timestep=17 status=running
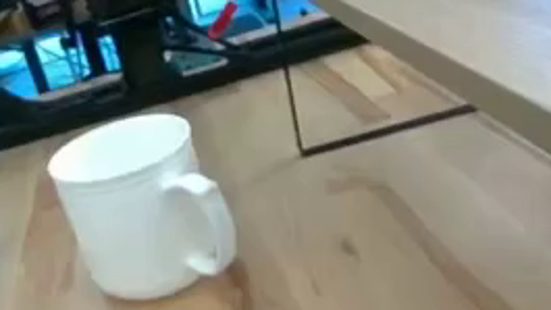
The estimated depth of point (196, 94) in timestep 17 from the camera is 0.748 meters.
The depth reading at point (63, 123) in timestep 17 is 0.729 meters.
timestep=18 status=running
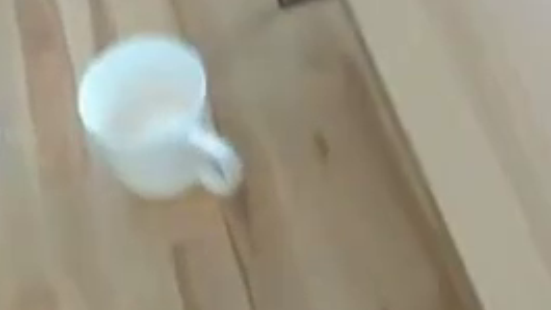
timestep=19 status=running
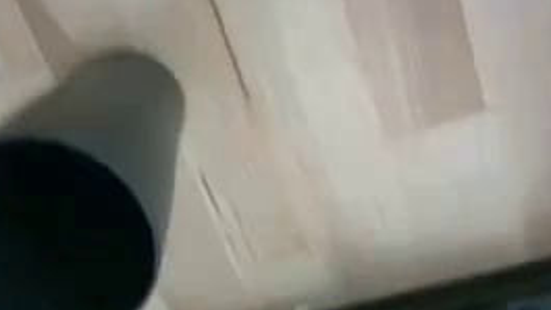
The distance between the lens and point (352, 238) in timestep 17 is 0.427 meters.
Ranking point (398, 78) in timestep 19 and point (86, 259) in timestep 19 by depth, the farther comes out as point (398, 78) in timestep 19.
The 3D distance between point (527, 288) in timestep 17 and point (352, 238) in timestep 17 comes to 0.105 meters.
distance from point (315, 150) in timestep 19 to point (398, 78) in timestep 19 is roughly 0.048 meters
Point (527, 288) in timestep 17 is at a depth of 0.356 meters.
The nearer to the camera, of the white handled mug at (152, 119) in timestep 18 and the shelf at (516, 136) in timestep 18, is the shelf.
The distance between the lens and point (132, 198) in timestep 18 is 0.508 meters.
